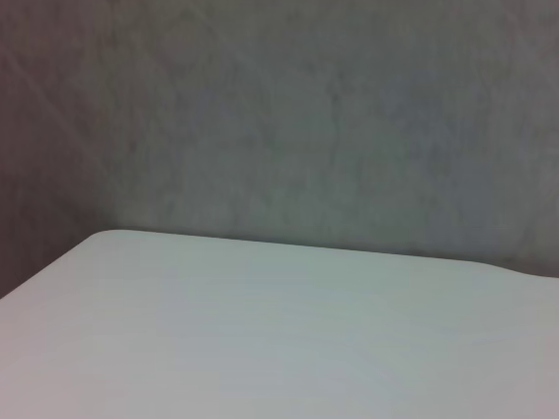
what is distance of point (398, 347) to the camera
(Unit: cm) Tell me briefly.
39.9 centimetres, roughly.
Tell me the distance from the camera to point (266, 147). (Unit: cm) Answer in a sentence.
I'd say 56.1 centimetres.
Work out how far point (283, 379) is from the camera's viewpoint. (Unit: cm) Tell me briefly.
Maybe 35.3 centimetres.
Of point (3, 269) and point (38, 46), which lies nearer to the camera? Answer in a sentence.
Point (38, 46) is the nearer one.
